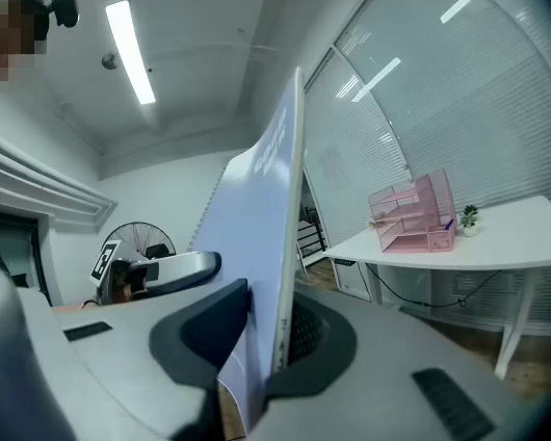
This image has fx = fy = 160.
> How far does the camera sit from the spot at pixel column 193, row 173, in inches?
I'd estimate 90.8 inches.
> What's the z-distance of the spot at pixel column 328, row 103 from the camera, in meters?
About 1.243 meters.
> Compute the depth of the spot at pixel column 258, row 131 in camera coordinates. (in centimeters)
It's 268.0 centimeters away.
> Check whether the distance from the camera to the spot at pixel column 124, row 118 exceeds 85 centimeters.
Yes
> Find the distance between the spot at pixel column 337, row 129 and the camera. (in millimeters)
It's 1283 millimeters away.
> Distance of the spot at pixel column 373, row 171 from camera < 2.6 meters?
Yes
